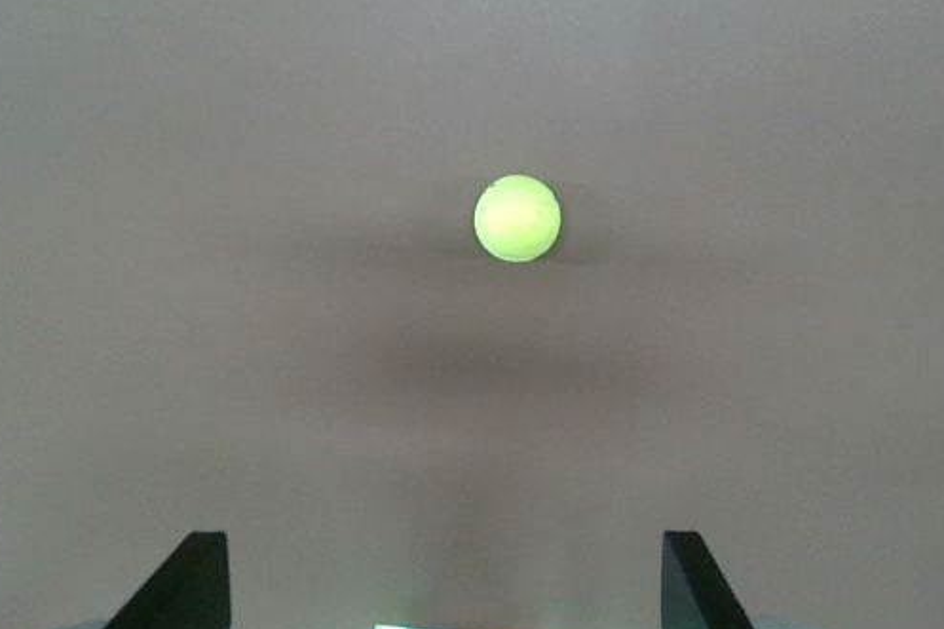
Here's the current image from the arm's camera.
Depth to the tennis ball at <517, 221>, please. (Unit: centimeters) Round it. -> 54 centimeters.
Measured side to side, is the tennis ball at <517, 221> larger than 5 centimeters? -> Yes.
